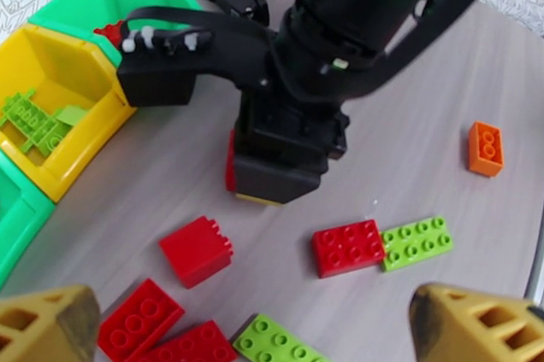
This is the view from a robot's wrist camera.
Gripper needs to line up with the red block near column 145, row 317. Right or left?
left
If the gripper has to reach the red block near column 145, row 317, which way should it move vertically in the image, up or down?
down
